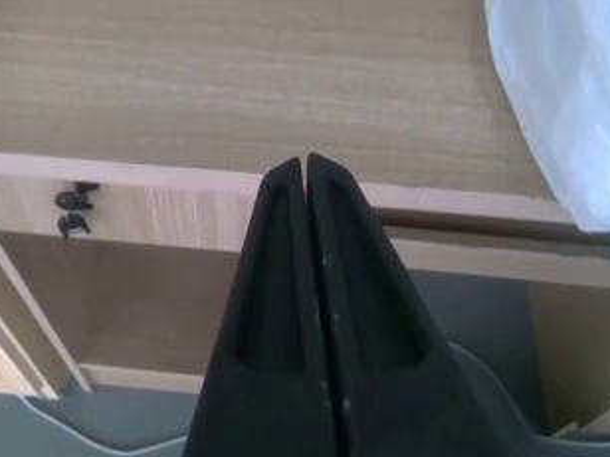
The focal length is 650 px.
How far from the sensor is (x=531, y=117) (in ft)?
1.631

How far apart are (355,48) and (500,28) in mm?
118

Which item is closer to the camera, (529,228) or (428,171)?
(428,171)

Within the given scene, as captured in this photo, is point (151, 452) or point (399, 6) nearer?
point (399, 6)

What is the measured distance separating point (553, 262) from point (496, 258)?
0.052m

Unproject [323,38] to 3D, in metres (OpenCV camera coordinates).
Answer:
(0.016, -0.167, 0.576)

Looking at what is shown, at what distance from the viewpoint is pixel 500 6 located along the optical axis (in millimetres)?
549

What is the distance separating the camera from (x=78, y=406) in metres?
1.129

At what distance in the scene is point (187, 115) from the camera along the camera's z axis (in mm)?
511

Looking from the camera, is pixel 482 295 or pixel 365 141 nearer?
pixel 365 141

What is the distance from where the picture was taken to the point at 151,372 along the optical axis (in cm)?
104.1

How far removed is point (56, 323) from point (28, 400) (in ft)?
1.088

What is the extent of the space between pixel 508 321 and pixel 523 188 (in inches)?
30.83

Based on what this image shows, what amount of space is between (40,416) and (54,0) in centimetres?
80.0

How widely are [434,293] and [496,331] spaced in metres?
0.124

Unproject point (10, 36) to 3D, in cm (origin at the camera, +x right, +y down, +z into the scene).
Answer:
(-25.7, -16.7, 54.2)

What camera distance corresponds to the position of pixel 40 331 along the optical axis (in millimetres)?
911

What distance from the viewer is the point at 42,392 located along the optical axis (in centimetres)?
106.4

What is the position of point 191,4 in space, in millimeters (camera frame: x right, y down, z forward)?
(-105, -205, 585)

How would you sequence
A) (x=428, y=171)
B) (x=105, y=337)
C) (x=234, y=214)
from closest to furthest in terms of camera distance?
(x=428, y=171), (x=234, y=214), (x=105, y=337)

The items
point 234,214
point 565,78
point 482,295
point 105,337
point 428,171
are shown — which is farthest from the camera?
point 482,295

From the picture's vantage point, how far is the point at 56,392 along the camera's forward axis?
1070mm

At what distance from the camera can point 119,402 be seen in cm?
114.2
